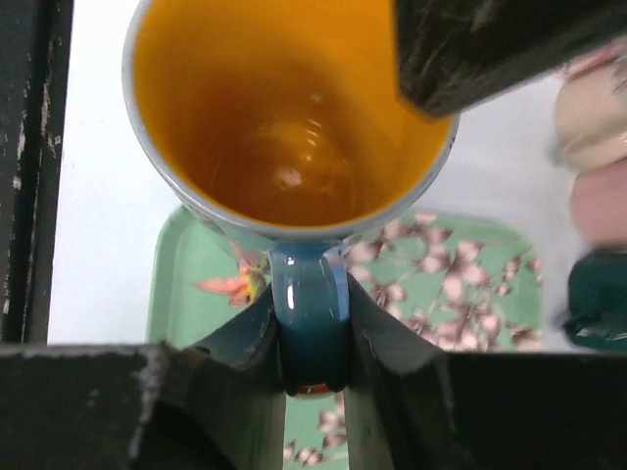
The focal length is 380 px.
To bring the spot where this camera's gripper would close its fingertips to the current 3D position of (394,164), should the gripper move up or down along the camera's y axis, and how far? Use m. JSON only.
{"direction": "up", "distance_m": 0.043}

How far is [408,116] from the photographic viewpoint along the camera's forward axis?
12.2 cm

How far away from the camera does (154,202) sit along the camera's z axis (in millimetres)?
262

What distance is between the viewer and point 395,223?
1.003 ft

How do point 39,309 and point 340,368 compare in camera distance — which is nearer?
point 340,368

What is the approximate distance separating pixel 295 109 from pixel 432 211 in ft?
0.617

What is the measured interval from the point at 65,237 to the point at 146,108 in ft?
0.651

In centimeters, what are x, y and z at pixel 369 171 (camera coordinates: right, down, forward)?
(2.2, -2.7, 15.9)

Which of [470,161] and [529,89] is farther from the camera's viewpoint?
[529,89]

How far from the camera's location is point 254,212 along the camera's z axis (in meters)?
0.163

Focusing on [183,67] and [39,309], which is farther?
[39,309]

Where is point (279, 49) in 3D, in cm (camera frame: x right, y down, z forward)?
(-1.4, -6.8, 13.7)

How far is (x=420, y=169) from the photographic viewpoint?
98 mm

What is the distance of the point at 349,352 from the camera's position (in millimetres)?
90

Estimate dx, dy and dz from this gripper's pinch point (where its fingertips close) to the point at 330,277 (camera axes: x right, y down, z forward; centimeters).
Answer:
(0.5, -0.6, -5.0)

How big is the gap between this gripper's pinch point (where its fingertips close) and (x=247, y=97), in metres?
0.078

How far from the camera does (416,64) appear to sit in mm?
74

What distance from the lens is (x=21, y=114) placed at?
0.242 meters

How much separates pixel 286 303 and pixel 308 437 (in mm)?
216

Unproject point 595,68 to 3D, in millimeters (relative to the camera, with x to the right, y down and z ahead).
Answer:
(256, -156, 350)

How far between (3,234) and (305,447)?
0.796ft

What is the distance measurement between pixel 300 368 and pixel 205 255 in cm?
17.9

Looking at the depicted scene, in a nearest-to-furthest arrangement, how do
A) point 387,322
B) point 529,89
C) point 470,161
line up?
point 387,322
point 470,161
point 529,89

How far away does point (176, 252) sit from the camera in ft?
0.847

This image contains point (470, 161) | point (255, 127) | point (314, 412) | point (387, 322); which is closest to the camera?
point (387, 322)

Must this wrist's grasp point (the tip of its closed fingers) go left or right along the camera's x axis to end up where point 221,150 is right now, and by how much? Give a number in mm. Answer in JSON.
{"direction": "left", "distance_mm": 39}

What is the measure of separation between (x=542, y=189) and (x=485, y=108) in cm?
9.4
